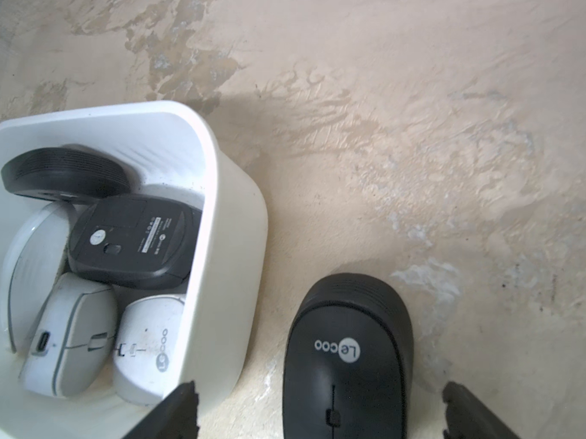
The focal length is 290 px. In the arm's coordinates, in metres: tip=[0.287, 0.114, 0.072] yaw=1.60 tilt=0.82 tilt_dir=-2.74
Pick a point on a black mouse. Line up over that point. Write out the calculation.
Black mouse: at (349, 354)
Going straight down, the gripper lands at: (346, 388)
Error right in the image ~ 0.001 m
Error up in the image ~ 0.012 m
Image right, in the arm's axes = (cos(yaw), sin(yaw)) = (cos(1.60), sin(1.60)) = (-0.029, 1.000)
Image up, in the arm's axes = (-sin(yaw), cos(yaw)) = (-1.000, -0.029)
Move = error right * image right + error up * image up = 0.001 * (-0.029, 1.000) + 0.012 * (-1.000, -0.029) = (-0.012, 0.001) m
Goal = tip + move = (0.287, 0.114) + (-0.012, 0.001) = (0.275, 0.115) m
Distance to move = sqrt((-0.012)**2 + 0.001**2) = 0.012 m
Lined up before the move (within 0.02 m)? 0.012 < 0.02, so yes
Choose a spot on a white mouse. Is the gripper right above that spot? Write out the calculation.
White mouse: at (72, 344)
Going straight down, the gripper lands at: (346, 388)
Error right in the image ~ -0.140 m
Error up in the image ~ 0.013 m
Image right, in the arm's axes = (cos(yaw), sin(yaw)) = (cos(1.60), sin(1.60)) = (-0.029, 1.000)
Image up, in the arm's axes = (-sin(yaw), cos(yaw)) = (-1.000, -0.029)
Move = error right * image right + error up * image up = -0.140 * (-0.029, 1.000) + 0.013 * (-1.000, -0.029) = (-0.009, -0.140) m
Goal = tip + move = (0.287, 0.114) + (-0.009, -0.140) = (0.278, -0.026) m
Distance to move = sqrt((-0.009)**2 + (-0.140)**2) = 0.140 m
Lined up (within 0.02 m)? 0.140 >= 0.02, so no
